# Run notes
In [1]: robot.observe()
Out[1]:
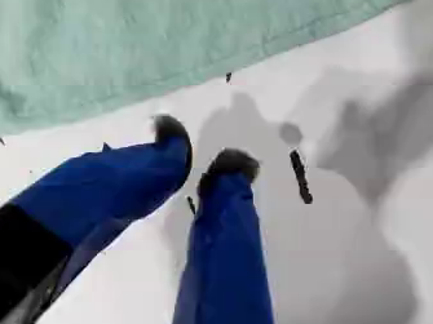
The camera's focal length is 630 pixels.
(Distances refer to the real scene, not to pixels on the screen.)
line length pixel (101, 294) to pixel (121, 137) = 58 millimeters.
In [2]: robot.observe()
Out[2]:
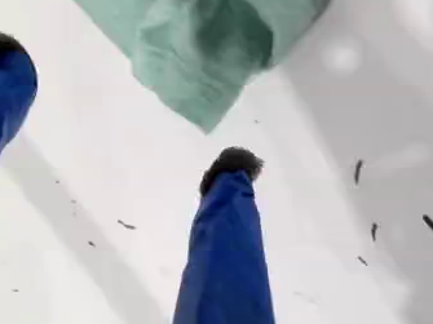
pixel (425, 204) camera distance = 263 millimeters.
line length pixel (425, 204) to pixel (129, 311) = 184 millimeters.
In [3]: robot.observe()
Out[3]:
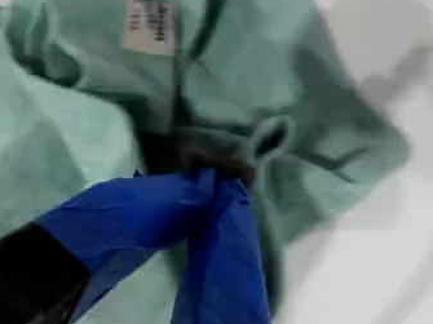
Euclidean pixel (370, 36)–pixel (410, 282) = 100 millimeters.
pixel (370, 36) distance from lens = 259 millimeters.
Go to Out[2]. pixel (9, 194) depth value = 362 millimeters.
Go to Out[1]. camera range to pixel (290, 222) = 192 millimeters.
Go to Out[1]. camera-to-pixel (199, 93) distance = 202 millimeters.
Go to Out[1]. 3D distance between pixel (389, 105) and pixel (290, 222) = 45 millimeters.
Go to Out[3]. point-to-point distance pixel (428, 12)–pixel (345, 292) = 116 millimeters.
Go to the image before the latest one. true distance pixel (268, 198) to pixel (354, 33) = 85 millimeters.
